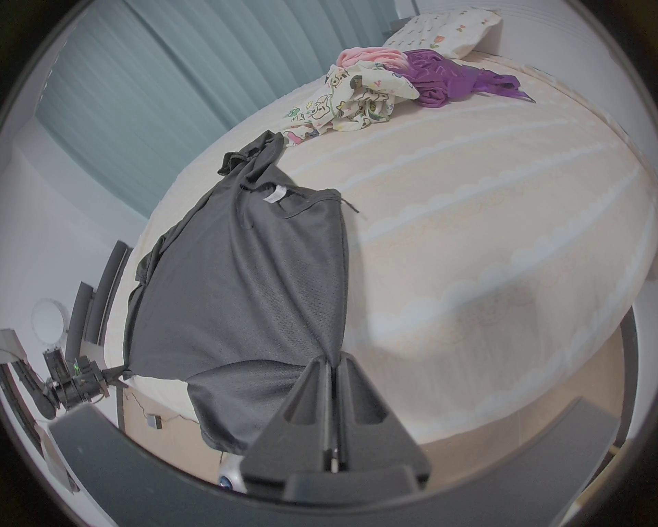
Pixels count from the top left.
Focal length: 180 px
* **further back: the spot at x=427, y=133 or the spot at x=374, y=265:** The spot at x=427, y=133.
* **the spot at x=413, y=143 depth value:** 179 millimetres.
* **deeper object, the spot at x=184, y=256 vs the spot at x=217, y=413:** The spot at x=184, y=256.
